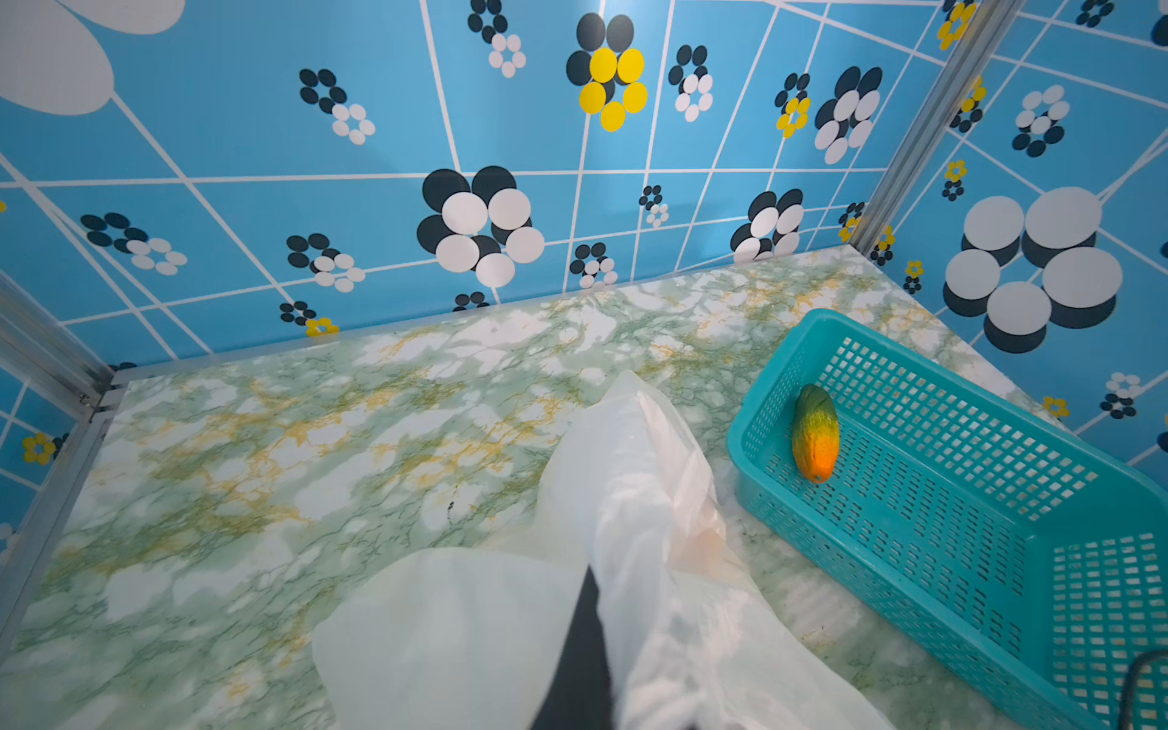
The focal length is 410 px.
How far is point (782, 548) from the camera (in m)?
0.413
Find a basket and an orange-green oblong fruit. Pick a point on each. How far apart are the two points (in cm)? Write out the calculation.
Basket: pixel (983, 525), depth: about 44.4 cm
Orange-green oblong fruit: pixel (817, 421), depth: about 45.5 cm
Offset across the image: about 20.3 cm
Depth offset = 45.5 - 44.4 = 1.1 cm
Straight-line distance = sqrt(offset across the image^2 + depth offset^2) = sqrt(20.3^2 + 1.1^2) = 20.3 cm
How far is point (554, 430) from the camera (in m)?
0.472
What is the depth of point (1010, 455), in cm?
43.9
